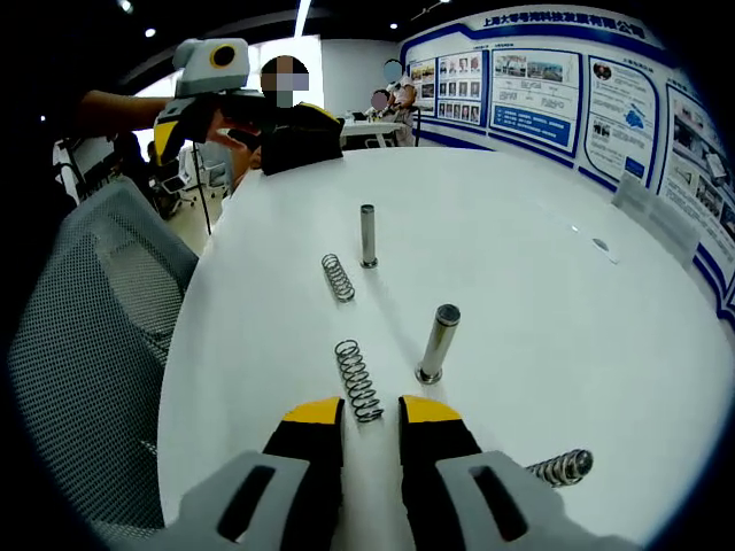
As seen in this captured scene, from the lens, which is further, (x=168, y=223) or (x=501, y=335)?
(x=168, y=223)

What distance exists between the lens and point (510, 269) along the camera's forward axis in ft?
0.721

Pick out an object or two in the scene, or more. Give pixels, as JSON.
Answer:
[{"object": "sleeved pin", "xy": [563, 466]}]

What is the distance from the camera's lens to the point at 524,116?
163.2cm

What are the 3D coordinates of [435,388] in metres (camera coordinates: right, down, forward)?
(0.039, 0.063, 0.133)

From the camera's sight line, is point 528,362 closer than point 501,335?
Yes

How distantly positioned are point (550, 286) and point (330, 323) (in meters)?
0.216

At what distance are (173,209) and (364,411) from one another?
4304 mm

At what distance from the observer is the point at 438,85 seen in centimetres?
264.4

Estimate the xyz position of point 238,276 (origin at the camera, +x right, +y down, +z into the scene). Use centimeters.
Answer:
(-13.6, -0.8, 22.1)

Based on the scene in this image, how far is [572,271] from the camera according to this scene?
21.7 centimetres

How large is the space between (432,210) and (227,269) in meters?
0.272

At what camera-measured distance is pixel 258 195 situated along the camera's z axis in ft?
1.347

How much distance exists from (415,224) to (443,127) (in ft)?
11.961

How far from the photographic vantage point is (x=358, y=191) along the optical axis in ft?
1.262

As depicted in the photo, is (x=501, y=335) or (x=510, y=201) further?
(x=510, y=201)

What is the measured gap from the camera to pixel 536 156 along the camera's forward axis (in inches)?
67.97

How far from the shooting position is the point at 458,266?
0.731ft
